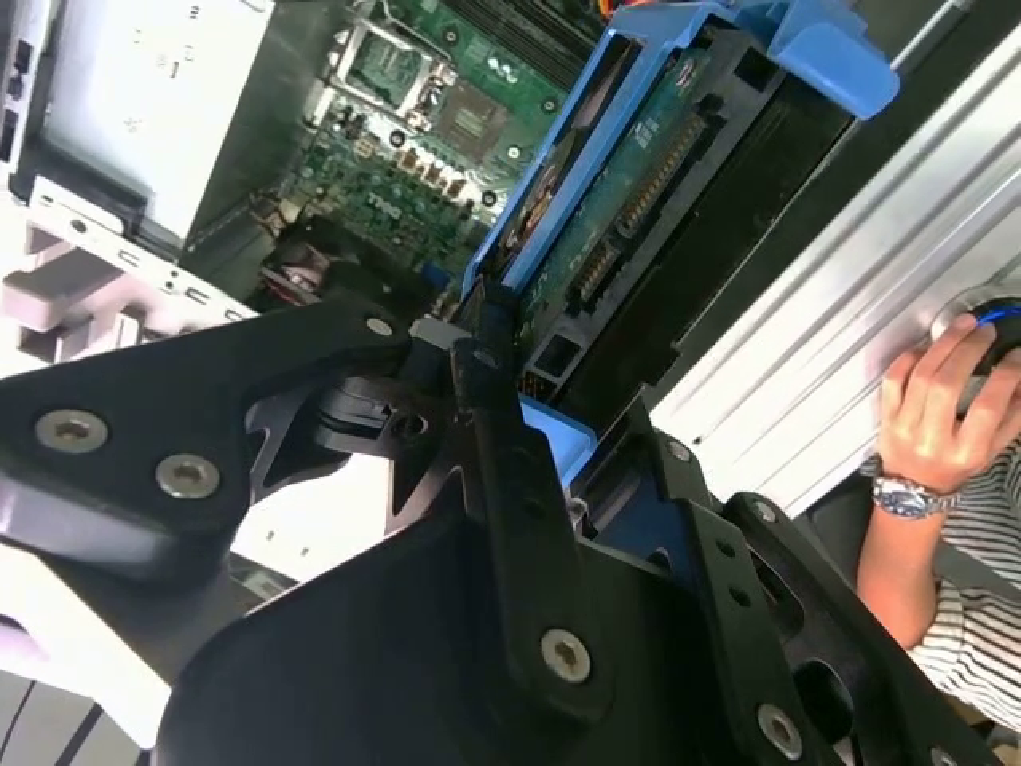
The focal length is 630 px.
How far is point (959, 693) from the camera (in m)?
0.67
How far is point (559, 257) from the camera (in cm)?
14.7
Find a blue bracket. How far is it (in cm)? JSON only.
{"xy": [814, 39], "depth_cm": 10.0}
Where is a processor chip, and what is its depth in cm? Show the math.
Location: (473, 120)
Edges: (444, 102), (497, 140)
Apparent size = sqrt((497 - 444)^2 + (140 - 102)^2) = 65 px
Physical size ≈ 4.3 cm
Depth = focal length * physical size / apparent size = 630 * 4.3 / 65 = 41.7 cm
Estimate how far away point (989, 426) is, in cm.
45.2
